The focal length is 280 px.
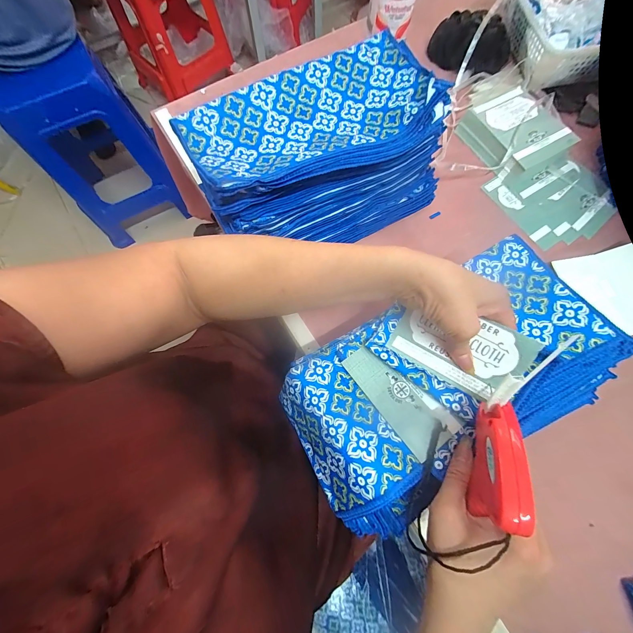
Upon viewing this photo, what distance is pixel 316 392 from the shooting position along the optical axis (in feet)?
0.947

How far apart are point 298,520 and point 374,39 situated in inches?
22.72

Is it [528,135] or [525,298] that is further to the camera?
[528,135]

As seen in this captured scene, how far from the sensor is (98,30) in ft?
4.989

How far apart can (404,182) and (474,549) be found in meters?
0.422

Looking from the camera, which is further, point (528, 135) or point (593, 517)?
point (528, 135)

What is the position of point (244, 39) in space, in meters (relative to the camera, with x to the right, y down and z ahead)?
(-0.379, -1.467, 1.508)

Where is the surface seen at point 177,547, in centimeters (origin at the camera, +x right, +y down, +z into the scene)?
(-9.0, 14.9, 18.4)

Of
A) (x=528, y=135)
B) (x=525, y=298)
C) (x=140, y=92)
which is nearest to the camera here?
(x=525, y=298)

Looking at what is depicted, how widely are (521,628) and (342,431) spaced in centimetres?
32.2

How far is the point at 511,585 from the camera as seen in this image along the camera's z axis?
195 mm

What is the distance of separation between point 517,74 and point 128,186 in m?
1.553

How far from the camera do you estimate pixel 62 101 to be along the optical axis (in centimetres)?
78.7

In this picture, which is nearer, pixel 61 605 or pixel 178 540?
pixel 61 605

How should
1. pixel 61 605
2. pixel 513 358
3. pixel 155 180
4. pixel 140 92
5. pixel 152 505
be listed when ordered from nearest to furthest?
pixel 61 605 → pixel 152 505 → pixel 513 358 → pixel 155 180 → pixel 140 92

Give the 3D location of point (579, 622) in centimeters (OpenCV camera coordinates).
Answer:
(30.0, 34.8, 32.4)

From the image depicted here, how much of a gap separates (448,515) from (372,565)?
2.033ft

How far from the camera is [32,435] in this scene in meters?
0.142

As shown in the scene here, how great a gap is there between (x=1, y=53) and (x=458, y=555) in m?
1.357

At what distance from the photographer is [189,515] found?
196mm

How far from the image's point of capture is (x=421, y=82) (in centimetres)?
34.5

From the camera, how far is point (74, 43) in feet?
2.585

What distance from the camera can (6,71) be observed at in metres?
0.787
